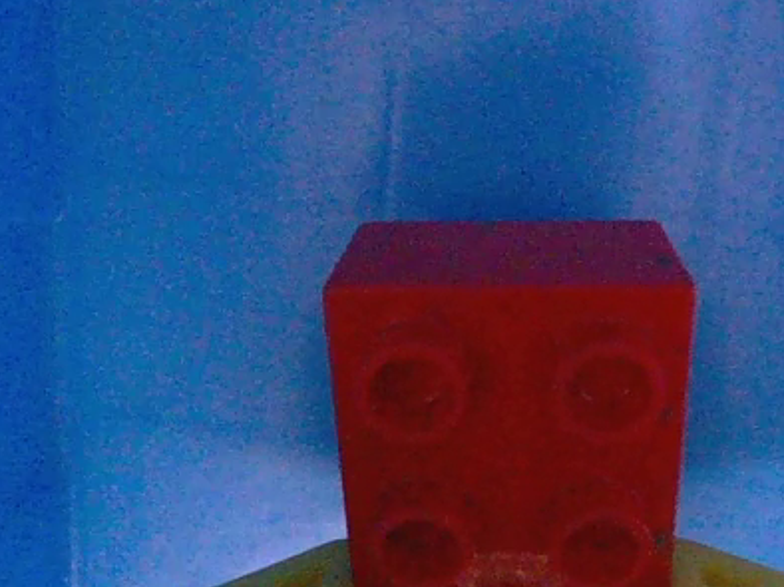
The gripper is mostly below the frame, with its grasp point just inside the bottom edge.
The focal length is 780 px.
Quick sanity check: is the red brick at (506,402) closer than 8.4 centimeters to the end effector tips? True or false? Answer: True
